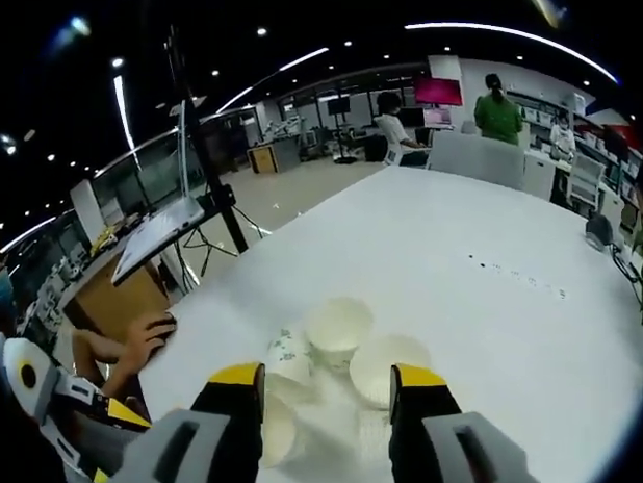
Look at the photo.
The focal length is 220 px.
range to the spot at pixel [178, 211]: 0.48 meters
range to the spot at pixel [146, 281]: 1.26 meters
range to the spot at pixel [458, 125]: 3.13 meters
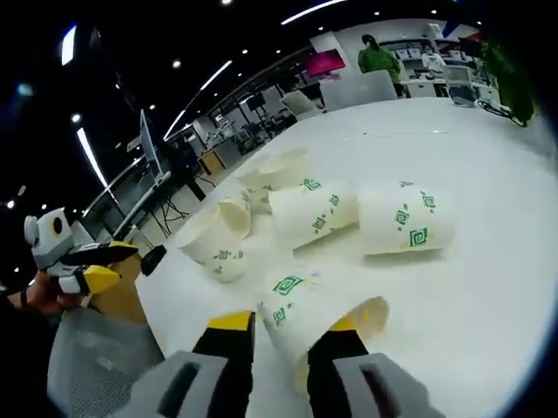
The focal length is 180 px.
range to the spot at pixel [317, 322]: 0.08 meters
range to the spot at pixel [213, 216]: 0.21 meters
range to the spot at pixel [327, 243]: 0.20 meters
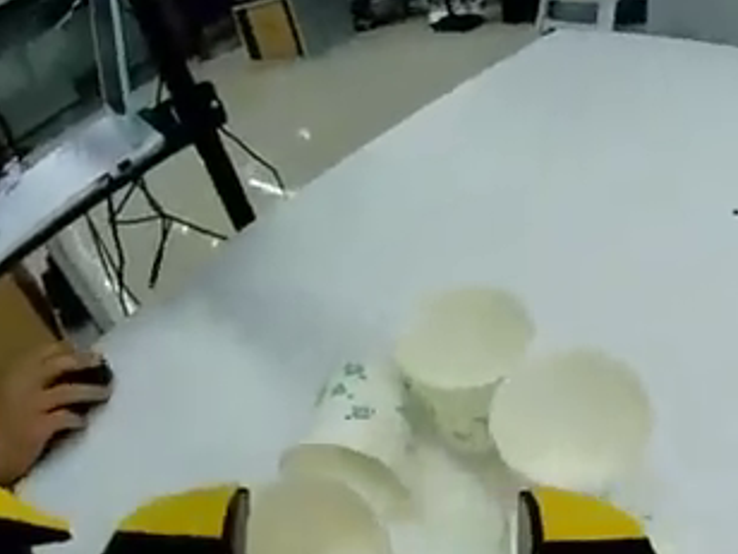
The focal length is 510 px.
range to the spot at pixel [149, 25]: 0.49 meters
range to the spot at pixel [415, 58]: 3.34 meters
range to the spot at pixel [358, 1]: 4.30 meters
